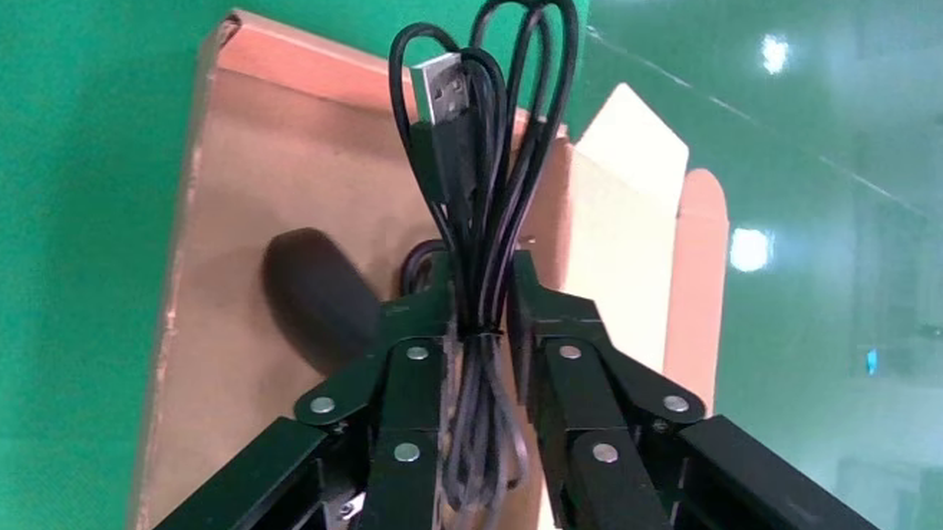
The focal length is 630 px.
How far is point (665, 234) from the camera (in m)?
0.448
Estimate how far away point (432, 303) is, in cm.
13.3
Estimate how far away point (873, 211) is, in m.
0.954
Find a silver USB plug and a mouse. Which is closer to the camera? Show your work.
Silver USB plug: pixel (445, 94), depth ≈ 13.6 cm
Mouse: pixel (322, 296), depth ≈ 27.6 cm
Depths: 13.6 < 27.6
Closer: silver USB plug
